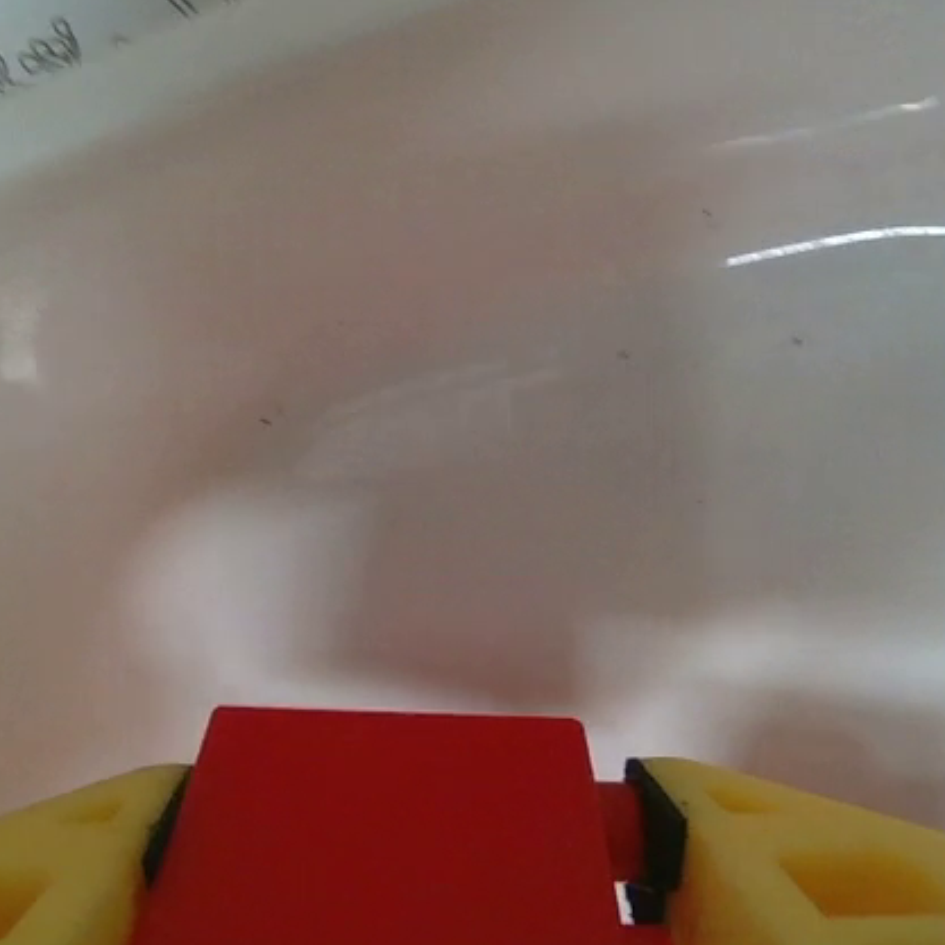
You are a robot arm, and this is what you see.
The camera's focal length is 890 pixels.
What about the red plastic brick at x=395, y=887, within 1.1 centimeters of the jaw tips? no
